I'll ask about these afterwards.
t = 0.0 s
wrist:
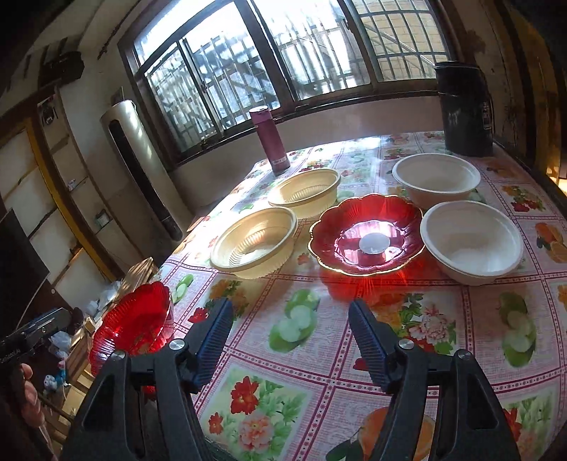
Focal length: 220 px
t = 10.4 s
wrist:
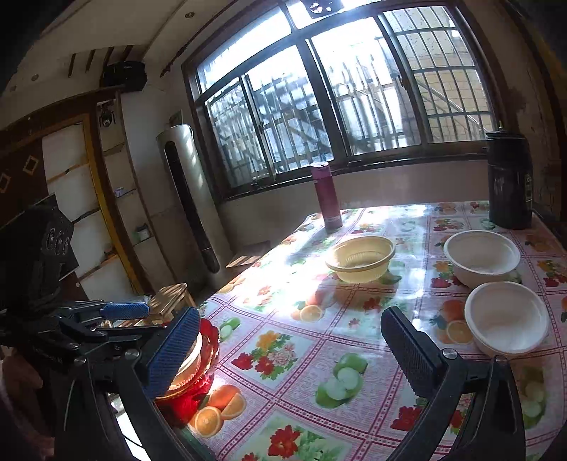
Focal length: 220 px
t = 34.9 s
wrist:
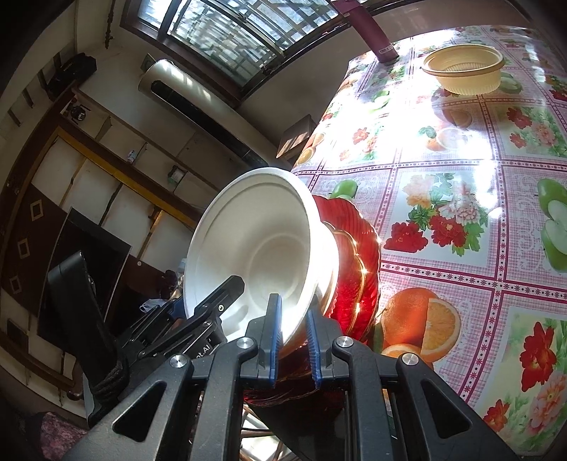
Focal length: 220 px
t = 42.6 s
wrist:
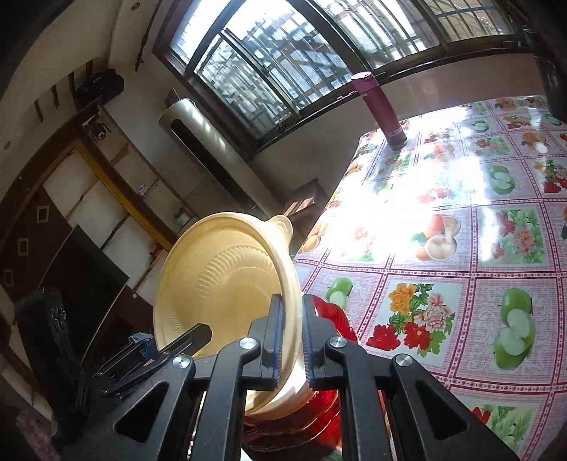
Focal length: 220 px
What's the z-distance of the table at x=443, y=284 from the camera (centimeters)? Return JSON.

{"result_cm": 20.9}

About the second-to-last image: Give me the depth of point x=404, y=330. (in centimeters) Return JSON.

{"result_cm": 13.6}

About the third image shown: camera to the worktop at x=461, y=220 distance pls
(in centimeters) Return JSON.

{"result_cm": 14.0}

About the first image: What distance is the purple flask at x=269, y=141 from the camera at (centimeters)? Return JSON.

{"result_cm": 63.8}

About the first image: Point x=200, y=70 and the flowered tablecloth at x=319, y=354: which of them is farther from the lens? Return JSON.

{"result": "point x=200, y=70"}

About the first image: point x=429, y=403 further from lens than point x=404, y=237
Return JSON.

{"result": false}

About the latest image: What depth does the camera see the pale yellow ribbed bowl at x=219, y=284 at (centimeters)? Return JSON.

{"result_cm": 17.3}

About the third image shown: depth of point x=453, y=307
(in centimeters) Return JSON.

{"result_cm": 11.7}

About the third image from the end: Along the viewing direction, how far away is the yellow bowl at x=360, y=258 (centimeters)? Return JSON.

{"result_cm": 47.1}

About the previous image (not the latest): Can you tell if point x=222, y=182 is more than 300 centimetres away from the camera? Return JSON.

{"result": false}

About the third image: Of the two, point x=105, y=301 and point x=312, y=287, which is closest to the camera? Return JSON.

{"result": "point x=312, y=287"}

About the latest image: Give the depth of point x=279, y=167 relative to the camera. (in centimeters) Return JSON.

{"result_cm": 194.0}

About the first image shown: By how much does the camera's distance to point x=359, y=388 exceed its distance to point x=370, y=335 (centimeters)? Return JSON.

{"result_cm": 6.7}

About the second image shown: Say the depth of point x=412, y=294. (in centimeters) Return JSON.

{"result_cm": 32.0}

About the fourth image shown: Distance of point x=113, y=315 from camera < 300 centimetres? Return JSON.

{"result": true}

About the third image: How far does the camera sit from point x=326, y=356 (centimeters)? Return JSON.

{"result_cm": 7.3}

